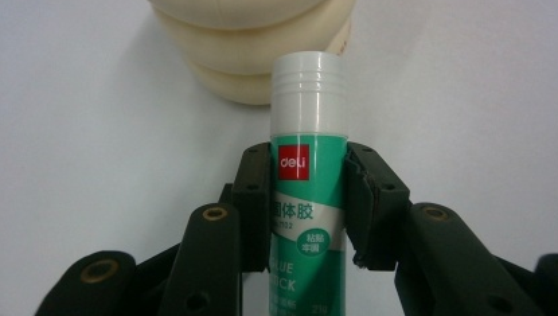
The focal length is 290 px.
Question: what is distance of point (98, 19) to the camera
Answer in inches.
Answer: 8.6 inches from the camera.

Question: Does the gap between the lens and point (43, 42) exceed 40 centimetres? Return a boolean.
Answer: false

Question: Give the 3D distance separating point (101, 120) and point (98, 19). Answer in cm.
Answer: I get 8.4 centimetres.

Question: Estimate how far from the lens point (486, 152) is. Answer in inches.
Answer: It's roughly 6.5 inches from the lens.

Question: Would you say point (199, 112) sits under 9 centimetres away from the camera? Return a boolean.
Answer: false

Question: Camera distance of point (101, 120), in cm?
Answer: About 19.5 centimetres.

